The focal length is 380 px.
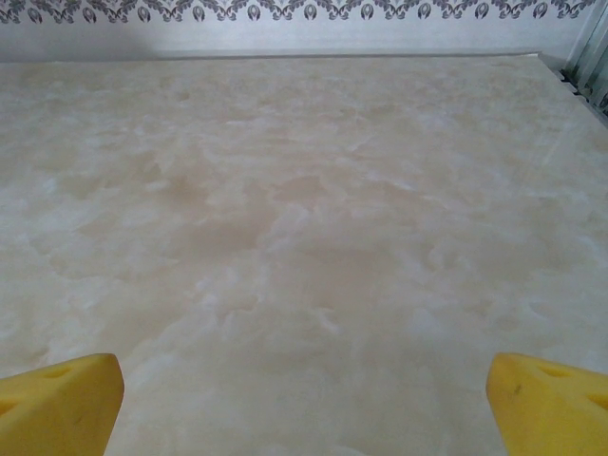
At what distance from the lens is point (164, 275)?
21.5 cm

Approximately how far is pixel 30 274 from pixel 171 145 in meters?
0.14

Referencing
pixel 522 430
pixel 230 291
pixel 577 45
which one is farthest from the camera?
pixel 577 45

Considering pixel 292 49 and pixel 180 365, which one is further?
pixel 292 49

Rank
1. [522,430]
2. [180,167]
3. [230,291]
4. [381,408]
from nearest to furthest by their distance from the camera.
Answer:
1. [522,430]
2. [381,408]
3. [230,291]
4. [180,167]

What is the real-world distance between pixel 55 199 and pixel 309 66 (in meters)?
0.27

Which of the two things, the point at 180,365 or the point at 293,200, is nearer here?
the point at 180,365

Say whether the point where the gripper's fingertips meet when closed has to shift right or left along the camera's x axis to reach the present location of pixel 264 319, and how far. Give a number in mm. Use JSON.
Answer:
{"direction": "left", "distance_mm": 21}

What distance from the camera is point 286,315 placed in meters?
0.20

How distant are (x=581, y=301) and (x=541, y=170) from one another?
116 millimetres

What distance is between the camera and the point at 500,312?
19.6 cm

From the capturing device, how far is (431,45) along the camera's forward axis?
414 millimetres

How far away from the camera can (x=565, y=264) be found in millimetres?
216

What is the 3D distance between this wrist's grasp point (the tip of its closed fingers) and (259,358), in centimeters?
9.4

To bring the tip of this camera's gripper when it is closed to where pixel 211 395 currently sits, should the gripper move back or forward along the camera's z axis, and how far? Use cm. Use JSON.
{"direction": "forward", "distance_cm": 7.6}

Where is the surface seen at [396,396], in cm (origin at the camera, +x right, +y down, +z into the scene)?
(4.2, 7.4, 16.8)

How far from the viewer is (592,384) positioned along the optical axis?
72 millimetres

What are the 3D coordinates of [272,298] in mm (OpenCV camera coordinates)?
(-17, 36, 204)

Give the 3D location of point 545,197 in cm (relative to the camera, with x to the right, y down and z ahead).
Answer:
(16.7, -2.4, 25.6)

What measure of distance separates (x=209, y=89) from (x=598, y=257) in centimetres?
34.2

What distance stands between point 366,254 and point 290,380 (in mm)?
87

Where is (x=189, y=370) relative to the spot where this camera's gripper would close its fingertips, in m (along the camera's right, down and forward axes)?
(-0.055, 0.031, 0.084)

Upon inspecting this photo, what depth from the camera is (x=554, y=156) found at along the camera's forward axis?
28.7 cm

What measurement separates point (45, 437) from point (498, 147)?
0.32 metres

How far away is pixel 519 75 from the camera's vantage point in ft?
1.24

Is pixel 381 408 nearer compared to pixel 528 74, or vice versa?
pixel 381 408

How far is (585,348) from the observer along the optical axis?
181mm
